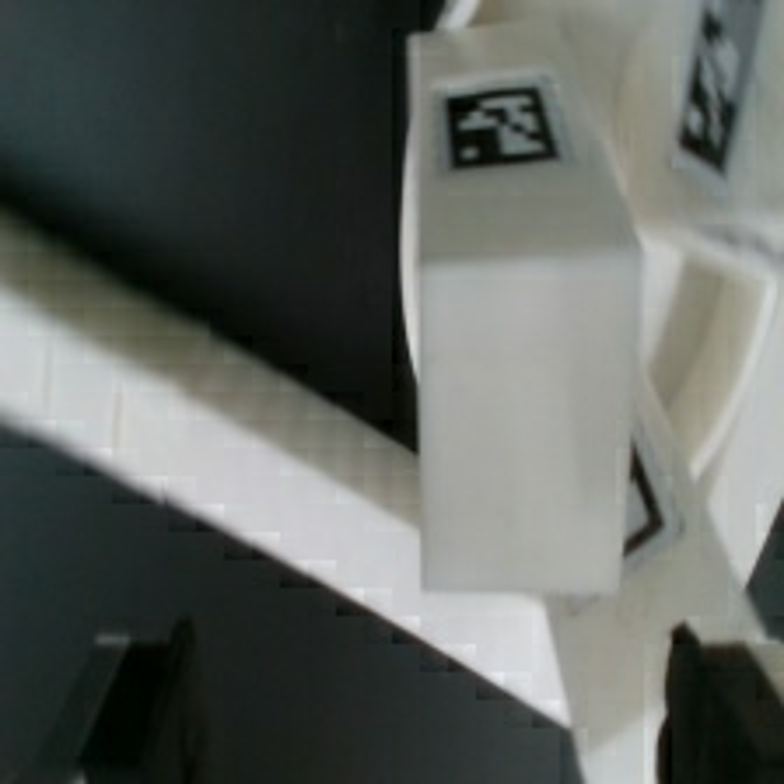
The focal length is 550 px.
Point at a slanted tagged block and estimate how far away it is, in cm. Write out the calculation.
Pixel: (530, 253)
Endpoints: (421, 313), (638, 307)
Apparent size = √((638 - 421)² + (313 - 307)²) = 217 px
True size ≈ 3.4 cm
Depth = focal length · true size / apparent size = 550 · 3.4 / 217 = 8.6 cm
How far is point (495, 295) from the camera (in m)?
0.09
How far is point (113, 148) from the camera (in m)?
0.17
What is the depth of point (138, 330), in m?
0.17
